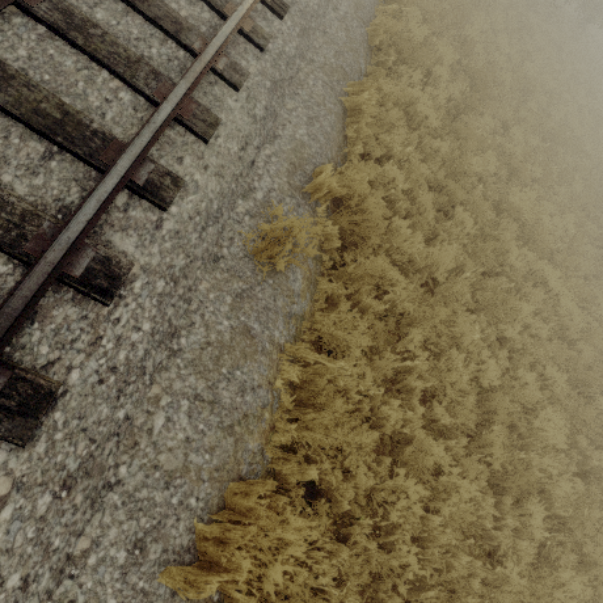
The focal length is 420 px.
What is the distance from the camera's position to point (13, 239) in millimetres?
2727

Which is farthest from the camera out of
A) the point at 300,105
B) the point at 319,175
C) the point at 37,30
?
the point at 300,105

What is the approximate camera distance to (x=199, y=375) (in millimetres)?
3464

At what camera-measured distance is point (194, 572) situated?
2954 mm

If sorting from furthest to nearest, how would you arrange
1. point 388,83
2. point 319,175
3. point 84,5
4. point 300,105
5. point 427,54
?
point 427,54, point 388,83, point 300,105, point 319,175, point 84,5

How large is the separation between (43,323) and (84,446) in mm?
841

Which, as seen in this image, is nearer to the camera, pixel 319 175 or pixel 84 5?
pixel 84 5

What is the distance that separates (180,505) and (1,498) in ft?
3.67

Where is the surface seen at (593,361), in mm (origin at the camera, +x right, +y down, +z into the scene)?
(5907, 1153, 8909)

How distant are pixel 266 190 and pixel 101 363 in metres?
2.57

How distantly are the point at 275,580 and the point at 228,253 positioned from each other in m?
2.57

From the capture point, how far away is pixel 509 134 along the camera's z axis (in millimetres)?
10899

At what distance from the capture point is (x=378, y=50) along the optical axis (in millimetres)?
8407

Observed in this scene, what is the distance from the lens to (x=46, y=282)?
275 centimetres

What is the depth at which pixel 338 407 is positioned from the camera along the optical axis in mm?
4217

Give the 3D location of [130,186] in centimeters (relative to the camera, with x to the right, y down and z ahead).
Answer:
(-143, -96, 337)

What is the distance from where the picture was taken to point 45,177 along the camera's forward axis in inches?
119

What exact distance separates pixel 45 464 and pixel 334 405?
2.49 metres

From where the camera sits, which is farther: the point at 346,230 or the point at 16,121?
the point at 346,230

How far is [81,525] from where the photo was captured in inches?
106

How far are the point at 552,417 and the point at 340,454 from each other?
4.27m

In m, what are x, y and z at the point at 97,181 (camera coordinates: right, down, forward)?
(-1.66, -0.98, 3.26)
